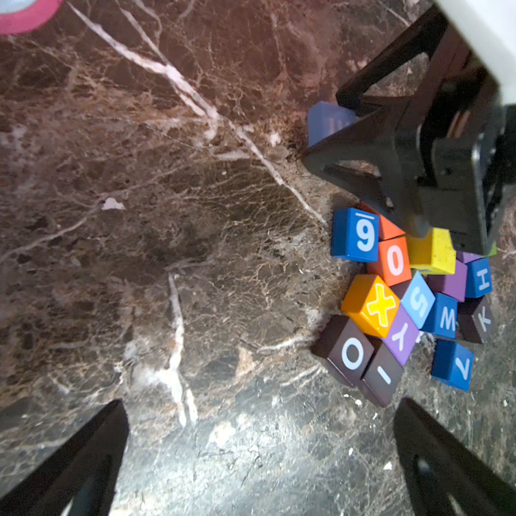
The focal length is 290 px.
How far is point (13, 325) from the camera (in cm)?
11.5
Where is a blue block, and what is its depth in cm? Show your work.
Pixel: (454, 359)
Edges: (433, 362), (471, 368)
Size in pixels = sqrt((471 - 433)**2 + (368 - 362)**2) = 38 px
Actual size ~ 3.3 cm
Distance = focal length * actual size / size in pixels = 290 * 3.3 / 38 = 25.2 cm
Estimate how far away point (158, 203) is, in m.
0.145
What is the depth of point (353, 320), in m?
0.189
